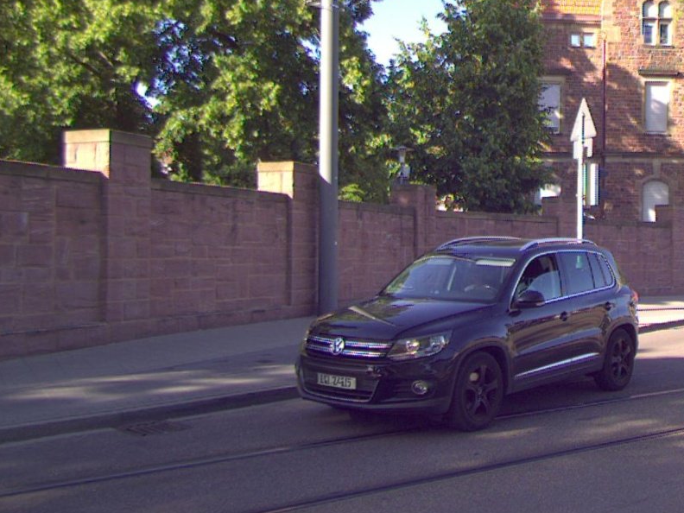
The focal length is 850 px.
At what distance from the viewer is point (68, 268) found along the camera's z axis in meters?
11.7

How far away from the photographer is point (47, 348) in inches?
437

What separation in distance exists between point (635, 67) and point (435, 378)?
36587mm

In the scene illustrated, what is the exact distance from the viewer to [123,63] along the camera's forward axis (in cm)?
3182

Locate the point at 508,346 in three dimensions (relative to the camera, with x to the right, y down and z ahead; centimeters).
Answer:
(153, 80, 767)

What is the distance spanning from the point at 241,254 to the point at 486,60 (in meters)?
14.0

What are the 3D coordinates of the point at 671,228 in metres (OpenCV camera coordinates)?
(9.99, -0.81, 24.59)

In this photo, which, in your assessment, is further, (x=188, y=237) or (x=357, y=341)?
(x=188, y=237)

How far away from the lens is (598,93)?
40.7m

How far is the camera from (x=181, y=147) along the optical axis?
1603 inches

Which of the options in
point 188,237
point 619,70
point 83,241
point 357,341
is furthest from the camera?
point 619,70

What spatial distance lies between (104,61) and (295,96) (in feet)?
26.0

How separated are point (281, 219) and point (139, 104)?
24.2 meters

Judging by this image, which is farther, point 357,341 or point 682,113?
point 682,113

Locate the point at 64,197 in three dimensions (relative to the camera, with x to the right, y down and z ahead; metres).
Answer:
(-3.38, -0.72, 11.62)

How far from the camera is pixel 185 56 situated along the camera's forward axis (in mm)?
39774

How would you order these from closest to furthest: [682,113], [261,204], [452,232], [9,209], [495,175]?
[9,209]
[261,204]
[452,232]
[495,175]
[682,113]

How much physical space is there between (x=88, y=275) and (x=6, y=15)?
1013 cm

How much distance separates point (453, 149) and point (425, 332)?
17.1m

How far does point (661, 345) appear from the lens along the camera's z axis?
1213cm

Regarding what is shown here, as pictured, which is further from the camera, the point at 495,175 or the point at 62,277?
the point at 495,175

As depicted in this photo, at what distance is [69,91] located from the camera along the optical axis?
111 ft

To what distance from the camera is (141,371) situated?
9651 millimetres
